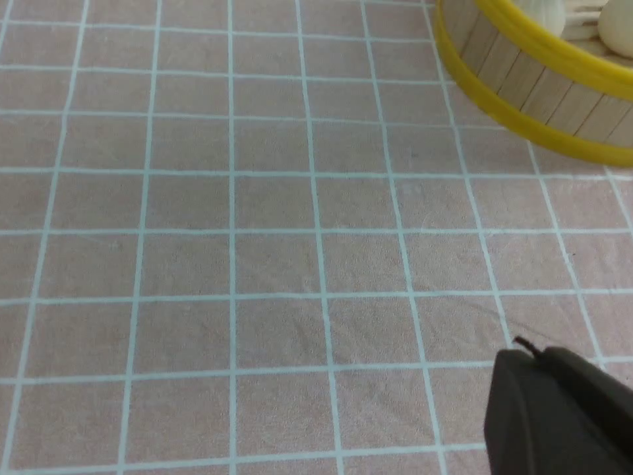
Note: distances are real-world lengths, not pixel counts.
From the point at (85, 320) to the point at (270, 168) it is 135 mm.
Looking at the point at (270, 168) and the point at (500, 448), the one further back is the point at (270, 168).
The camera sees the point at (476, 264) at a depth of 338 mm.
